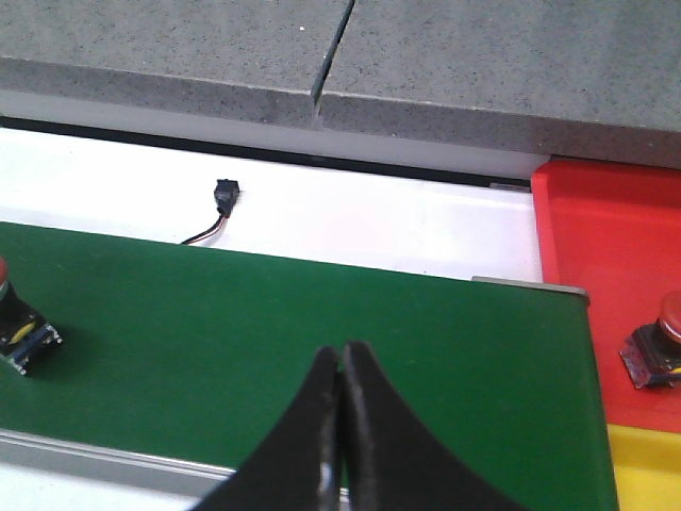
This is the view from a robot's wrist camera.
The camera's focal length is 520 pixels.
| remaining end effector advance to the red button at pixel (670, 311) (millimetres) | 207 |
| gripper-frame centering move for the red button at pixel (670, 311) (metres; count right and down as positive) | (0.21, 0.09) |
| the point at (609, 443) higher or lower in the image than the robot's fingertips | lower |
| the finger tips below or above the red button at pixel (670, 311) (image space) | below |
